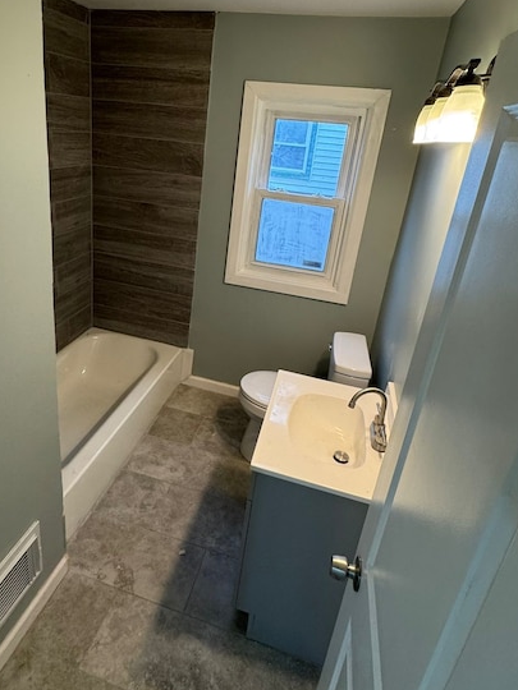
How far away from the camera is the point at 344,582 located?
158 cm

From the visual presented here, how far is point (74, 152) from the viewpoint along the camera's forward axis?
7.68ft

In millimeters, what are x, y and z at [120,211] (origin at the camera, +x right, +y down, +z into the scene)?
(-932, -909, 2667)

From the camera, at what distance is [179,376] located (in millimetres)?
3066

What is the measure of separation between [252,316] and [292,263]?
1.42 ft

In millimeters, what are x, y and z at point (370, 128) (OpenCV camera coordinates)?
(594, -1184, 2232)

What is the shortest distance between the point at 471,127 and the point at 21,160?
1.23 m

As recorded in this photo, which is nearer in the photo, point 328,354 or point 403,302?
point 403,302

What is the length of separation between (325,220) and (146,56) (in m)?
1.45

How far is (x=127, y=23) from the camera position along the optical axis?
214cm

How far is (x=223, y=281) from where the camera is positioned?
9.12 ft

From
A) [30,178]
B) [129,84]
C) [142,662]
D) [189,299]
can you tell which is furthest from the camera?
[189,299]

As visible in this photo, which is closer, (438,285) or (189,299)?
(438,285)

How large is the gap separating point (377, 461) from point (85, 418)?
1834 millimetres

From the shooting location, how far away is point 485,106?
2.40 ft

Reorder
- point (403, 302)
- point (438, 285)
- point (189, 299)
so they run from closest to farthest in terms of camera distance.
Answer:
1. point (438, 285)
2. point (403, 302)
3. point (189, 299)

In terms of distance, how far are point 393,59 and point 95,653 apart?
113 inches

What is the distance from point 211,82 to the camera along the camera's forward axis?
223cm

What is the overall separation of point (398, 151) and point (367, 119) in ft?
0.79

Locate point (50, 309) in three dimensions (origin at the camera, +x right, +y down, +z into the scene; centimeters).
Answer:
(-68, -12, 132)

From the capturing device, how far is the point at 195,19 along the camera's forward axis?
2.09m

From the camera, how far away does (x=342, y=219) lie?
8.36 feet

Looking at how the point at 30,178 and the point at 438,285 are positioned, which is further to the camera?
the point at 30,178
